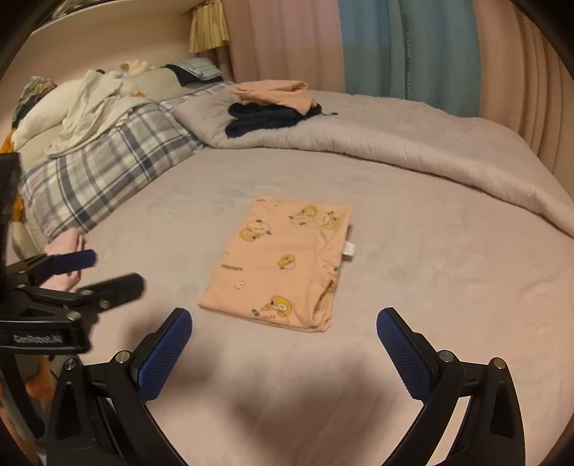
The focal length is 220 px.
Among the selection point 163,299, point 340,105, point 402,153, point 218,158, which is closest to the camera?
point 163,299

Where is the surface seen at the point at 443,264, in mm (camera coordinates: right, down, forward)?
(236, 28, 269)

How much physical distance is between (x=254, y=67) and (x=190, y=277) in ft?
4.544

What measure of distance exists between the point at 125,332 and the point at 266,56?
147.4cm

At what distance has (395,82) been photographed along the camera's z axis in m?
0.831

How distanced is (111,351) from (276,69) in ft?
4.871

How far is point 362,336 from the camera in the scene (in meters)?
0.217

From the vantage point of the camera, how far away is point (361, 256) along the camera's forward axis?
0.302m

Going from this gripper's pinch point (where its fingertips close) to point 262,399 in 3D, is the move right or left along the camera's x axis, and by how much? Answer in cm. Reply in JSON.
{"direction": "left", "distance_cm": 2.4}

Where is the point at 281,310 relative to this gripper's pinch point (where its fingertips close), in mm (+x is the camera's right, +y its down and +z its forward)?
(-6, 36, 111)

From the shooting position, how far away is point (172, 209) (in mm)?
461

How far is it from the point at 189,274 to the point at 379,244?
11.59 inches

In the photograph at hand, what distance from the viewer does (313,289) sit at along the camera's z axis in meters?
0.250

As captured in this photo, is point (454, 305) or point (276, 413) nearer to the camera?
point (276, 413)

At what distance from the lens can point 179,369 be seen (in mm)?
202

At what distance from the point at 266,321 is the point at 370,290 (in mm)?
132

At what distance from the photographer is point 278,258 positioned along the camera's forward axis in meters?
0.288

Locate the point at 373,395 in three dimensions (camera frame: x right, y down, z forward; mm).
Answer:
(86, 146, 167)

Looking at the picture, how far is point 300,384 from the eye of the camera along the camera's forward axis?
0.614 feet

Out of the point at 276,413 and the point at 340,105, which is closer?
the point at 276,413

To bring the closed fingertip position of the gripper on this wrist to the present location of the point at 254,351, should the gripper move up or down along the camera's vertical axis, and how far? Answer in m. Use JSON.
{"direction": "down", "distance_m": 0.078}

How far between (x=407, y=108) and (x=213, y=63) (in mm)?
1242

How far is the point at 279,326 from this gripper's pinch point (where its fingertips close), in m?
0.122

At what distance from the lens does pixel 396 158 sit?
0.489m

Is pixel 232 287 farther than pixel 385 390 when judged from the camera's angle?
Yes

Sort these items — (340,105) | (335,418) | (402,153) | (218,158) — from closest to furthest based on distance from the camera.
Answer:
1. (335,418)
2. (402,153)
3. (218,158)
4. (340,105)

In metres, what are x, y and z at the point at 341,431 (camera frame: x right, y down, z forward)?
(0.052, 0.171, 0.145)
